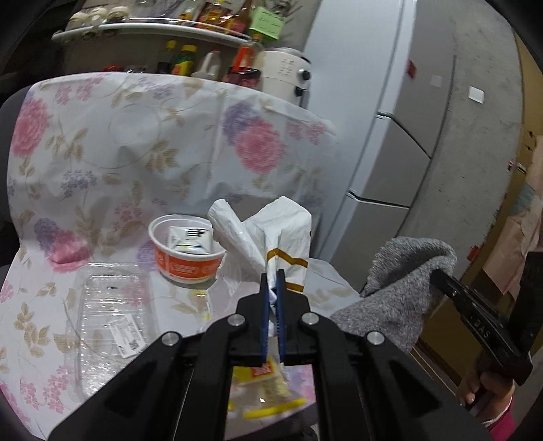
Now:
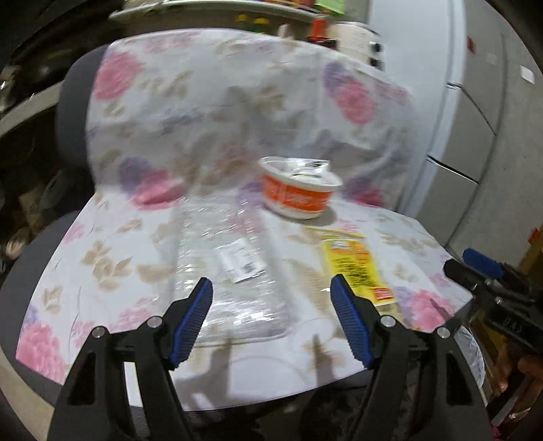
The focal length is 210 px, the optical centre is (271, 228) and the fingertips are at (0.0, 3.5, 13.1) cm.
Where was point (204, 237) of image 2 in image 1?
[102, 309]
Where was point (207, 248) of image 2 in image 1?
[104, 320]
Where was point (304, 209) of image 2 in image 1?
[190, 277]
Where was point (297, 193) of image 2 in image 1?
[180, 264]
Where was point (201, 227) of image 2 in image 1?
[100, 297]
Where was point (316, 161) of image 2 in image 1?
[200, 228]
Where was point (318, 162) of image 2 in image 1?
[201, 229]
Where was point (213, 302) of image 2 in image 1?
[108, 375]
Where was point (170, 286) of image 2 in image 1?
[78, 357]
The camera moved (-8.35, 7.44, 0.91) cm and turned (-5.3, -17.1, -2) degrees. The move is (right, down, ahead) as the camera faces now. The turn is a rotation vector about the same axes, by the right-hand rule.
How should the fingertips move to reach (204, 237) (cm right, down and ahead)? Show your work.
Match in image 1: (102, 309)
Lens distortion: too large to triangulate
Estimated depth ≈ 27.9 cm
Right of the camera ≈ -9.2 cm
Down from the camera ≈ 1.2 cm
Offset = (right, down, depth) - fingertips = (-9.2, 1.2, 27.9) - (0.0, 3.5, 13.1) = (-9.2, -2.3, 14.8) cm
Would closing now pinch that exact spot? no
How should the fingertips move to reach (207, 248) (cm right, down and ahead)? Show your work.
Match in image 1: (104, 320)
Lens distortion: too large to triangulate
Estimated depth ≈ 26.1 cm
Right of the camera ≈ -8.2 cm
Down from the camera ≈ 2.5 cm
Offset = (right, down, depth) - fingertips = (-8.2, 2.5, 26.1) - (0.0, 3.5, 13.1) = (-8.2, -1.0, 13.0) cm
Would closing now pinch that exact spot? no
